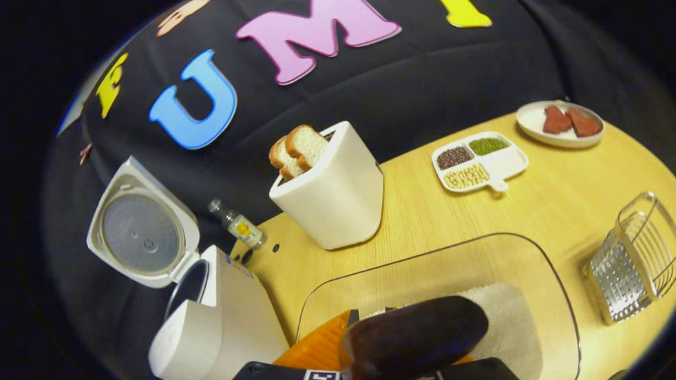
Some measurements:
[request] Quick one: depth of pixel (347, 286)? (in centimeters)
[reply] 29.6 cm
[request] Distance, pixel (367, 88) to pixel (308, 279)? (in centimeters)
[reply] 52.1 cm
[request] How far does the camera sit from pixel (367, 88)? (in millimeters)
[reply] 517 mm
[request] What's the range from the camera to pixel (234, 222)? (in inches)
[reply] 20.4 in
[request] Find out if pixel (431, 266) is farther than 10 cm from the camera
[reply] yes
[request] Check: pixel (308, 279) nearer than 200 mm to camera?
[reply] no
